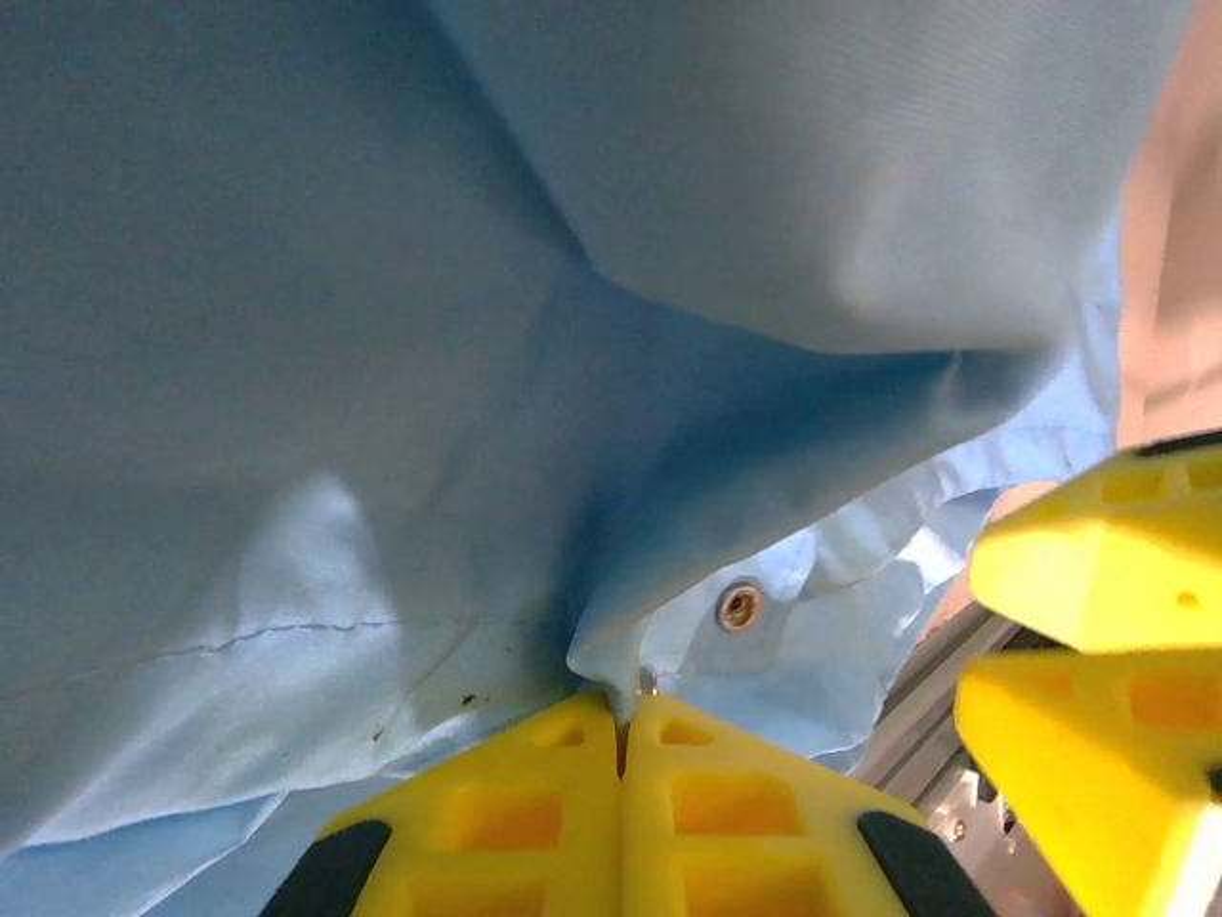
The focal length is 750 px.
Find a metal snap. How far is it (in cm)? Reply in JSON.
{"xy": [736, 608], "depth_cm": 15.5}
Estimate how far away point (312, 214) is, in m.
0.088
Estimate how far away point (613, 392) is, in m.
0.114
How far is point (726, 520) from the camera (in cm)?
10.9
